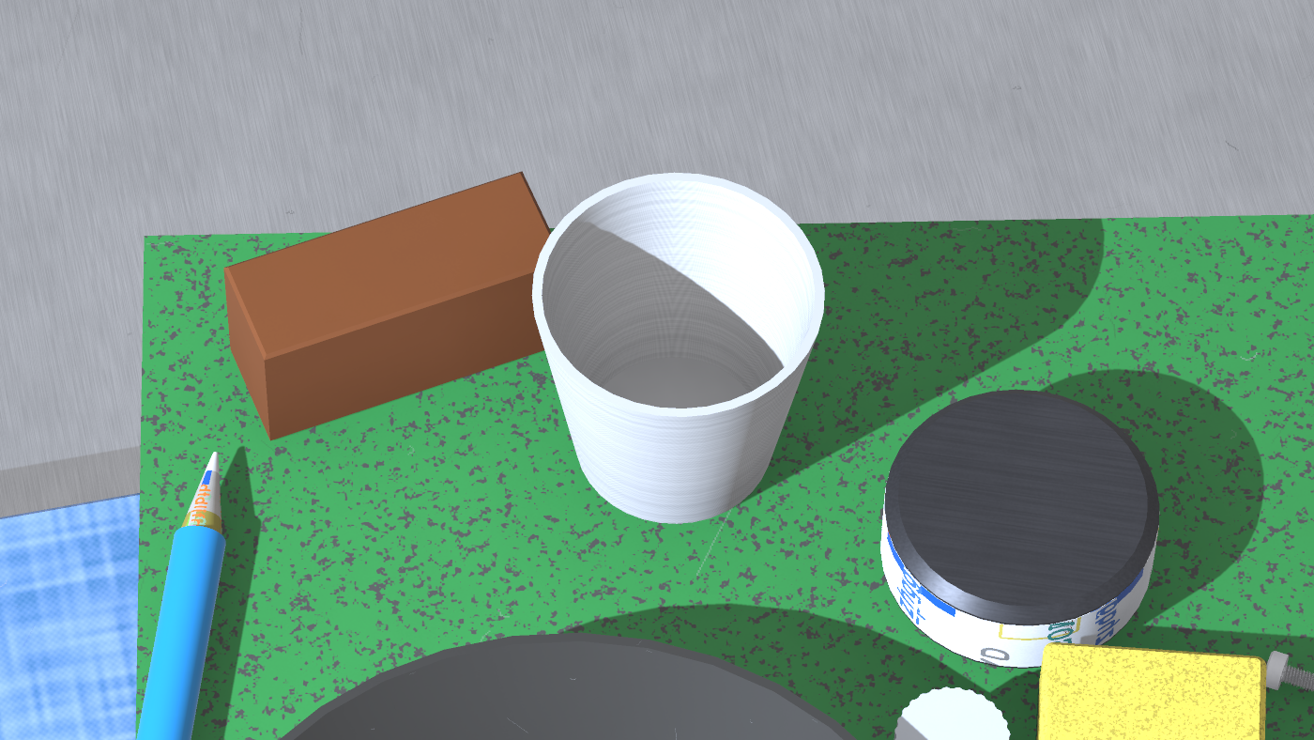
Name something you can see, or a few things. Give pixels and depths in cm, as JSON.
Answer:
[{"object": "block", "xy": [388, 305], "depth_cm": 189.4}, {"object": "cup", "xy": [677, 337], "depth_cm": 193.2}]

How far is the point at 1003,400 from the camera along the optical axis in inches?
74.61

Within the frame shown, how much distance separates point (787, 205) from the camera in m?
2.965

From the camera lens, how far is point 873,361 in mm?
1944

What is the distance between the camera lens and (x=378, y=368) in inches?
75.34

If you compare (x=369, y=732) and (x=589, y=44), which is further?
(x=589, y=44)

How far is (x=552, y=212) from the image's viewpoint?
2.961 meters

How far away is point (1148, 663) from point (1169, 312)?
150mm

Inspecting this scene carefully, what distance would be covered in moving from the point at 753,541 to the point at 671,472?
48 millimetres

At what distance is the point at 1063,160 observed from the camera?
117.40 inches

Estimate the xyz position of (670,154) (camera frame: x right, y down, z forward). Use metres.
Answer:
(0.007, -0.105, 2.980)

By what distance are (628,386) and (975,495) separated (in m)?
0.126

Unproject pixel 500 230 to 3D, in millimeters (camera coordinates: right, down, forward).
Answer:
(-49, -44, 1910)

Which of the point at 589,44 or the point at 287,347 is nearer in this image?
the point at 287,347

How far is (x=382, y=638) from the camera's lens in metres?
1.886

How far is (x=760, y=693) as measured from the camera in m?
1.828

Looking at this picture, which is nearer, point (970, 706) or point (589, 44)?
point (970, 706)

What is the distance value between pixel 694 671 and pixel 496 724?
0.063m
